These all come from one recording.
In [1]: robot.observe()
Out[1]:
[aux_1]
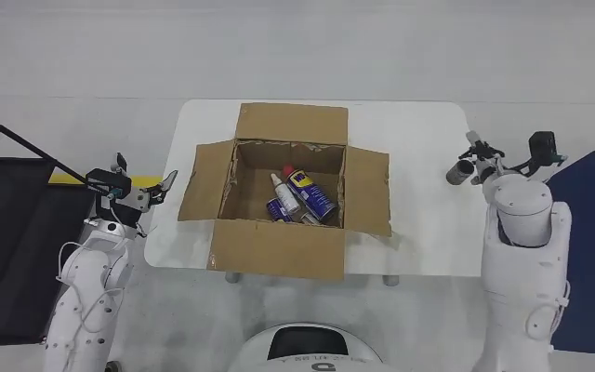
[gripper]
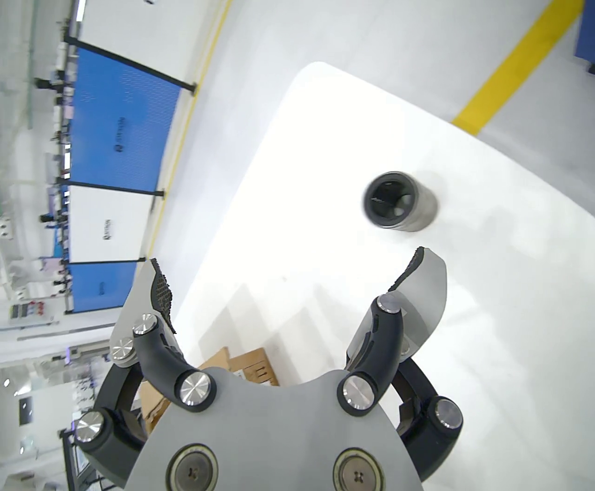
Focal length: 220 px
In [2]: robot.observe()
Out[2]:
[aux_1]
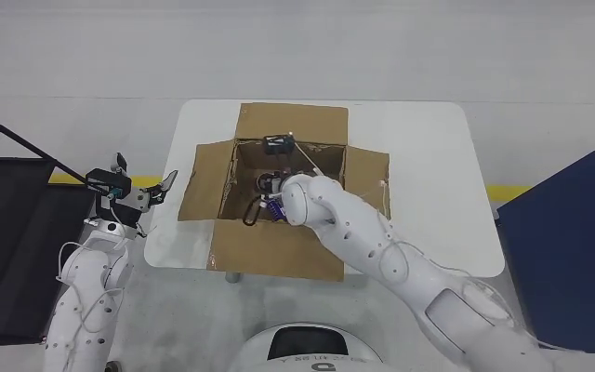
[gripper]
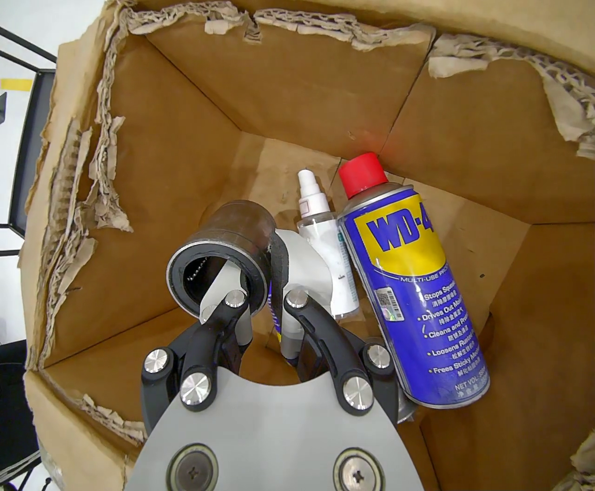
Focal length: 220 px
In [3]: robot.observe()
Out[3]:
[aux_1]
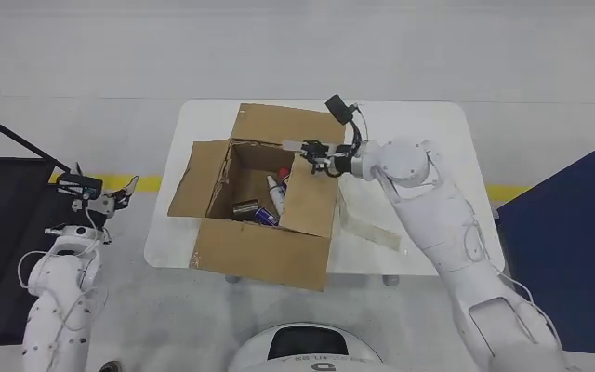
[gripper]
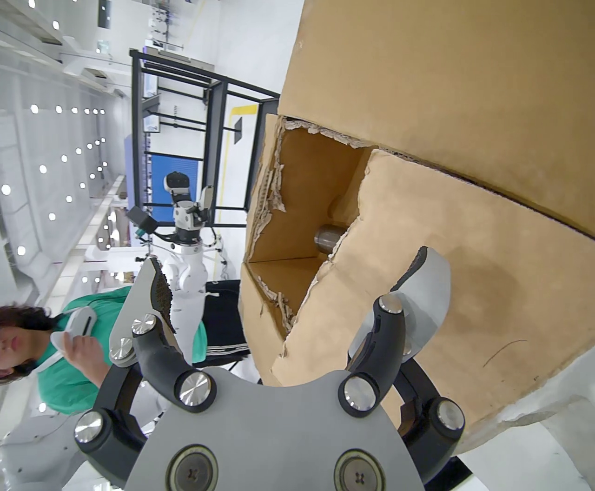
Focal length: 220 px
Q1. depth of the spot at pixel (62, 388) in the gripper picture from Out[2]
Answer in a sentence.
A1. From where the picture was taken, the spot at pixel (62, 388) in the gripper picture from Out[2] is about 0.13 m away.

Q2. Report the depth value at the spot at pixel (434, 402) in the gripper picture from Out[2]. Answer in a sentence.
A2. The camera sees the spot at pixel (434, 402) in the gripper picture from Out[2] at a depth of 0.16 m.

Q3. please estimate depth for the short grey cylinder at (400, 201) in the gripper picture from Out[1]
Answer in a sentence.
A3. The short grey cylinder at (400, 201) in the gripper picture from Out[1] appears at a camera distance of 0.25 m.

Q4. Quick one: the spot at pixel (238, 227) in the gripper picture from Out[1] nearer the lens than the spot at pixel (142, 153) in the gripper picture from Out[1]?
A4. yep

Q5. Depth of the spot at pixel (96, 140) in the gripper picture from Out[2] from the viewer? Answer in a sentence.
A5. From where the picture was taken, the spot at pixel (96, 140) in the gripper picture from Out[2] is about 0.12 m away.

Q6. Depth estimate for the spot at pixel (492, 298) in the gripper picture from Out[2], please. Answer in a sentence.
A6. The spot at pixel (492, 298) in the gripper picture from Out[2] has a depth from the camera of 0.19 m.

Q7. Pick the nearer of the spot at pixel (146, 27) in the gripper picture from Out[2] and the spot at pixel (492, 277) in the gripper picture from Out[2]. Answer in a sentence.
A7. The nearer to the camera, of the spot at pixel (146, 27) in the gripper picture from Out[2] and the spot at pixel (492, 277) in the gripper picture from Out[2], is the spot at pixel (146, 27) in the gripper picture from Out[2].

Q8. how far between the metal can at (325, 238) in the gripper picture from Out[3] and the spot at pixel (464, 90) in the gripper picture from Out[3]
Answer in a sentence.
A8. In the real scene, the metal can at (325, 238) in the gripper picture from Out[3] and the spot at pixel (464, 90) in the gripper picture from Out[3] are separated by 0.27 m, point to point.

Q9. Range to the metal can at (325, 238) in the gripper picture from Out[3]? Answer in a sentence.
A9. From where the picture was taken, the metal can at (325, 238) in the gripper picture from Out[3] is about 0.36 m away.

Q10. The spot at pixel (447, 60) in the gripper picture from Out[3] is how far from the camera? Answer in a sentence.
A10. Measured from the camera, the spot at pixel (447, 60) in the gripper picture from Out[3] is 0.11 m away.

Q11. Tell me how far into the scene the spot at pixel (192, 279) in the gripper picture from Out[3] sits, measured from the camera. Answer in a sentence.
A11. Measured from the camera, the spot at pixel (192, 279) in the gripper picture from Out[3] is 0.52 m away.

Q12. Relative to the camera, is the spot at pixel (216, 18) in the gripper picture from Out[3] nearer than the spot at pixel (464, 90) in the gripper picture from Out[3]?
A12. nope

